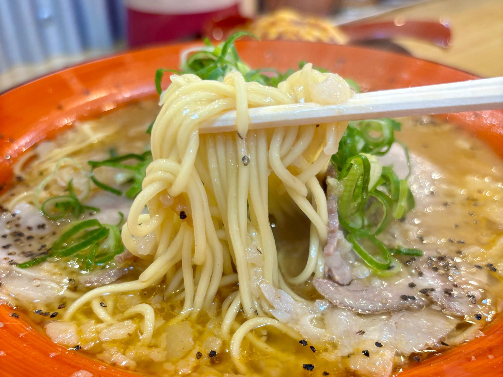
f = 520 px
Along the viewing direction, how far away is the pork slice located at (412, 289), in mm? No need to be exact.
192 millimetres or so.
Compute the depth of the blurred fried food located at (296, 28) in camera coordinates. Answer in mm. No need to be exact.
It's 371 millimetres away.
How far is it from the pork slice located at (412, 289) over to the blurred fried food located at (296, 28), in mm? No need to be exact.
My estimate is 237 millimetres.
